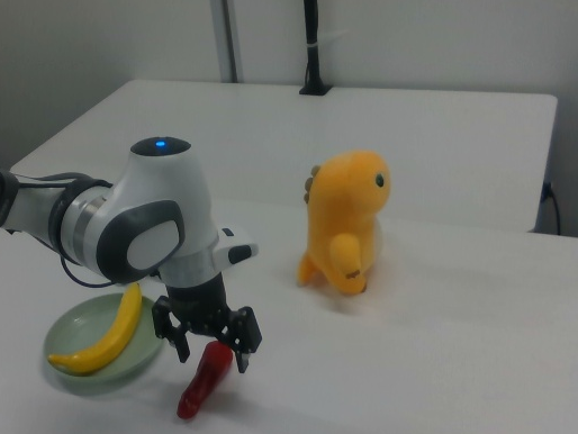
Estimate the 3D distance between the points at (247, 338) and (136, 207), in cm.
25.8
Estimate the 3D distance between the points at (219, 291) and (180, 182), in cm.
17.6
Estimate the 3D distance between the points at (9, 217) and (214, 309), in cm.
28.0
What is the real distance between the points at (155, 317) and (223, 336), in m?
0.103
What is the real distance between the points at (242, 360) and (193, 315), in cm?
10.9
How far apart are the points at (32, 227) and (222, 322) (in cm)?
27.2
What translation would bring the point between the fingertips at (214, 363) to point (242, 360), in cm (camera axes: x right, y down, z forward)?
3.8, -1.2, -3.8
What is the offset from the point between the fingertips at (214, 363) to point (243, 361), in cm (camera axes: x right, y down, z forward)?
4.0, -1.0, -3.7
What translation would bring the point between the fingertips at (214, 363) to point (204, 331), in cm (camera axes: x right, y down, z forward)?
-1.3, -5.3, -4.7
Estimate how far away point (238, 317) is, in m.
0.876
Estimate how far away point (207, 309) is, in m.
0.867
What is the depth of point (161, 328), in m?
0.947
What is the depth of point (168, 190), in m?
0.760
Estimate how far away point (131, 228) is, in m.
0.724
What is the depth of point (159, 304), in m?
0.931
